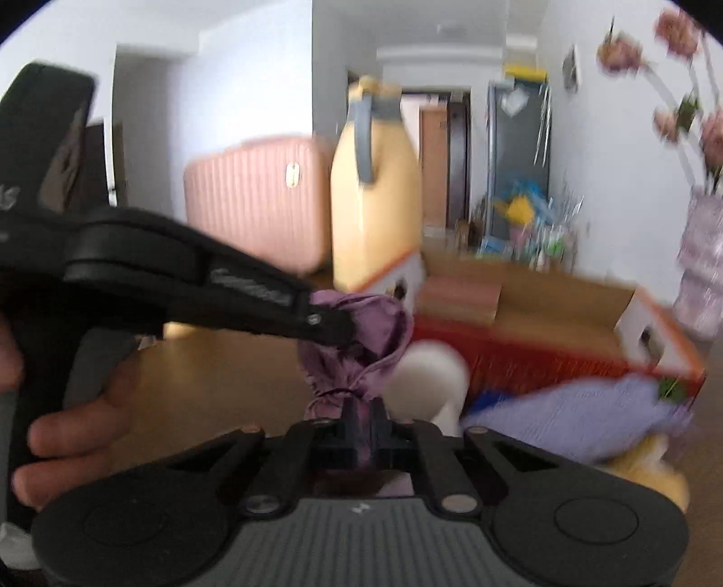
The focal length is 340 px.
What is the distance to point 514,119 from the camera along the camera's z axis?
2312 millimetres

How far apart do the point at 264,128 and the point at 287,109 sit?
281 mm

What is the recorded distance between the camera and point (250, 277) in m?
0.11

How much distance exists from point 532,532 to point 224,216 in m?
0.64

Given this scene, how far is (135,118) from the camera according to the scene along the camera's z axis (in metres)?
2.87

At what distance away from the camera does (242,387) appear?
0.30 meters

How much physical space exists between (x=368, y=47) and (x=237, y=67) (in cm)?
185.1

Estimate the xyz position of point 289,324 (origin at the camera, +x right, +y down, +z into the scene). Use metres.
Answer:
(-0.027, 0.000, 0.123)

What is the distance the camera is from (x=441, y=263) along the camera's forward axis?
462mm

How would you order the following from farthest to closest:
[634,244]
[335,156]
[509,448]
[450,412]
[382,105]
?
[634,244], [335,156], [382,105], [450,412], [509,448]

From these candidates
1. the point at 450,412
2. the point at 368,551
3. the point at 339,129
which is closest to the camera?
the point at 368,551

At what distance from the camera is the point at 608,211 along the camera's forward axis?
1.22 meters

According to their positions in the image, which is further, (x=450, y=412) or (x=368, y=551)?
(x=450, y=412)

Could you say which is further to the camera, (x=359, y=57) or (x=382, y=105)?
(x=359, y=57)

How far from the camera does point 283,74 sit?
89.49 inches

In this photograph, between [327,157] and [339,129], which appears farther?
[339,129]

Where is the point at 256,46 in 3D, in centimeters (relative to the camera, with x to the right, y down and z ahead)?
(-97.3, -256.3, 218.8)

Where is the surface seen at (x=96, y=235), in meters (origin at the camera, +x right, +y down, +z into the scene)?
(-0.075, -0.025, 0.070)

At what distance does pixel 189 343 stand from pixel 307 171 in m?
0.32

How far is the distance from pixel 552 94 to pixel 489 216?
1327 millimetres

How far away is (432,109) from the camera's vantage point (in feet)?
13.46

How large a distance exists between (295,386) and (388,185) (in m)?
0.29

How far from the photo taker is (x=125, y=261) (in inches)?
2.97
